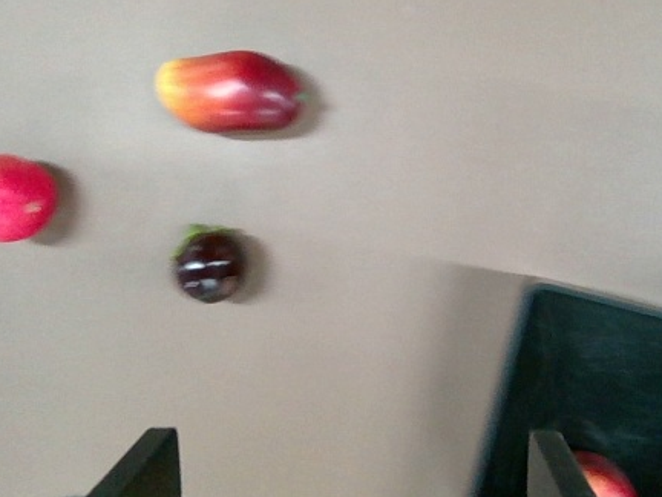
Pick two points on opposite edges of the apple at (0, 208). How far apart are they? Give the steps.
True size ≈ 7.3 cm
Endpoints: (0, 155), (0, 241)
Size in the image = 241 − 155 = 86 px
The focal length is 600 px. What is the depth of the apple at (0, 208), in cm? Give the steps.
Depth = focal length × true size ÷ size in the image = 600 × 7.3 ÷ 86 = 50.9 cm
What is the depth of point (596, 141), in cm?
47.2
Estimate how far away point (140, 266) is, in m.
0.540
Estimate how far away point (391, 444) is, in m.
0.518
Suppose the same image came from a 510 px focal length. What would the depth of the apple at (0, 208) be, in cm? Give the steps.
Depth = focal length × true size ÷ size in the image = 510 × 7.3 ÷ 86 = 43.3 cm
